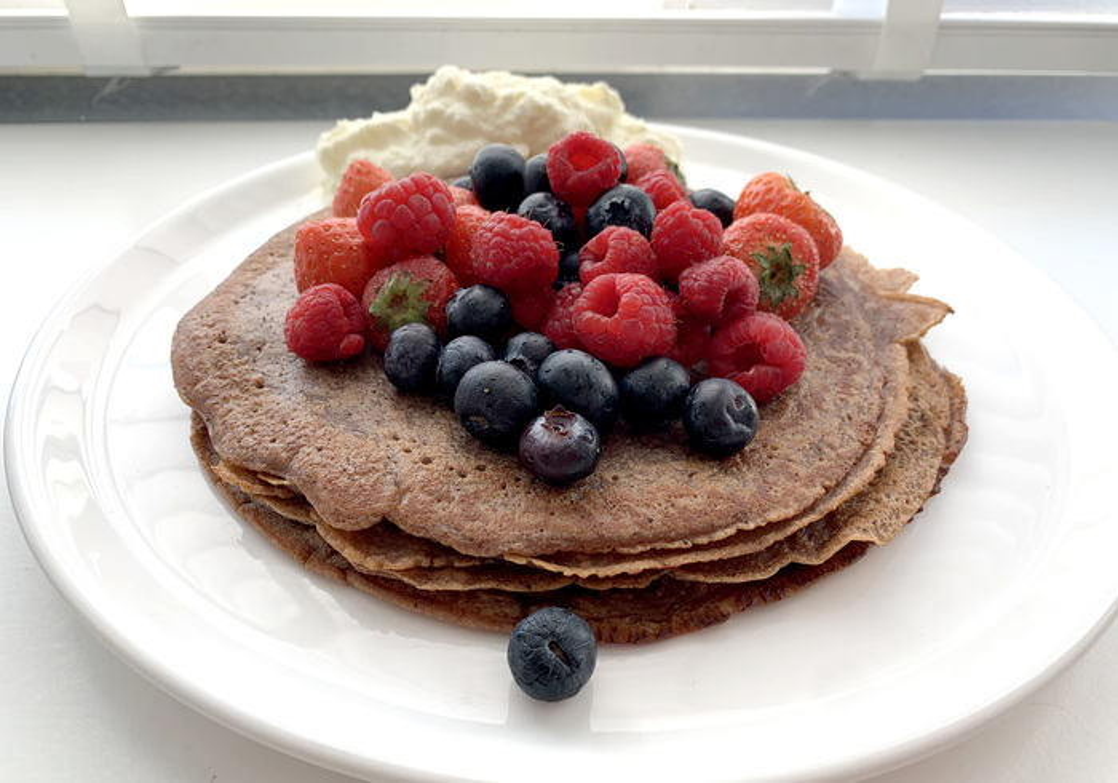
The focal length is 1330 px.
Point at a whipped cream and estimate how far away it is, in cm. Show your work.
Location: (481, 123)
Edges: (318, 139), (673, 136)
Apparent span = √((673 - 318)² + (139 - 136)²) = 355 px
Physical span ≈ 9.4 cm
Depth = focal length × physical span / apparent span = 1330 × 9.4 / 355 = 35.2 cm
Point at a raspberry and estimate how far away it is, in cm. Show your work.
Location: (625, 318)
Edges: (575, 307), (674, 331)
Apparent span = √((674 - 575)² + (331 - 307)²) = 102 px
Physical span ≈ 2.0 cm
Depth = focal length × physical span / apparent span = 1330 × 2.0 / 102 = 26.1 cm
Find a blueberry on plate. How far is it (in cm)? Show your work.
Location: (551, 654)
Edges: (542, 700), (561, 608)
Apparent span = √((561 - 542)² + (700 - 608)²) = 94 px
Physical span ≈ 1.6 cm
Depth = focal length × physical span / apparent span = 1330 × 1.6 / 94 = 22.6 cm
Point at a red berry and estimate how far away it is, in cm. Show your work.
Location: (777, 261)
Edges: (746, 216), (805, 306)
Apparent span = √((805 - 746)² + (306 - 216)²) = 108 px
Physical span ≈ 2.3 cm
Depth = focal length × physical span / apparent span = 1330 × 2.3 / 108 = 28.3 cm
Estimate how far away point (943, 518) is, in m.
0.257
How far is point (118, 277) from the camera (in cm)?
30.7
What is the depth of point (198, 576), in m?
0.240
